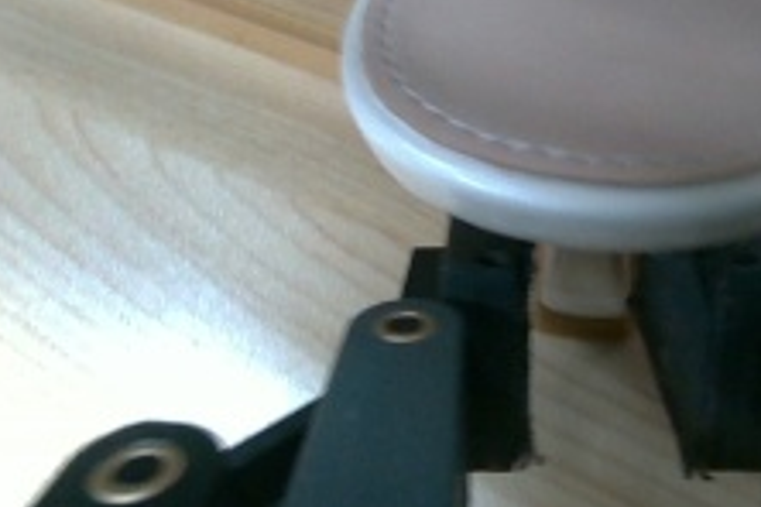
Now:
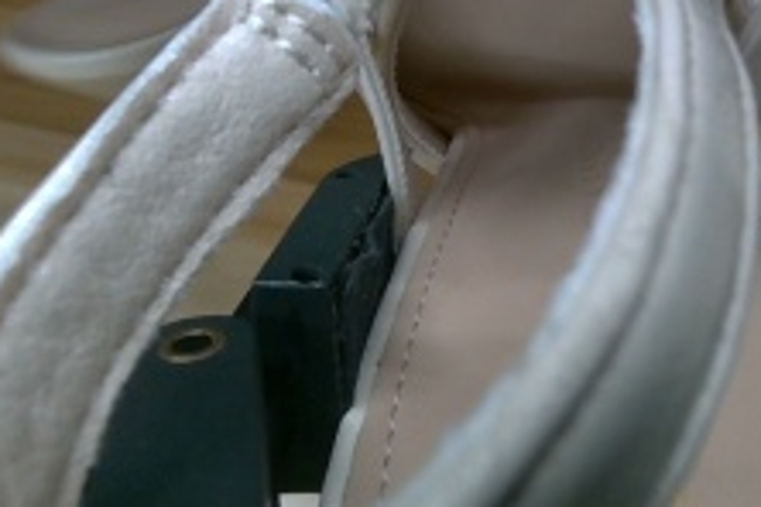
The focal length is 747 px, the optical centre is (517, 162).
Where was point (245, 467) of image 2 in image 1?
on the gripper
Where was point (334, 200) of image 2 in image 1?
on the gripper
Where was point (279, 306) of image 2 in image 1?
on the gripper
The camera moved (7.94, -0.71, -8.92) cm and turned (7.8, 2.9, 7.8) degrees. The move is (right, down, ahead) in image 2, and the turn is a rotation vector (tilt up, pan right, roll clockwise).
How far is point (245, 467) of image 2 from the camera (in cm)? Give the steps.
In image 1: it moves with the camera, so can't triangulate
Depth by eye ~ 5.6 cm
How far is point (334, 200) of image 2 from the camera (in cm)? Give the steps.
In image 1: it moves with the camera, so can't triangulate
Depth by eye ~ 9.2 cm
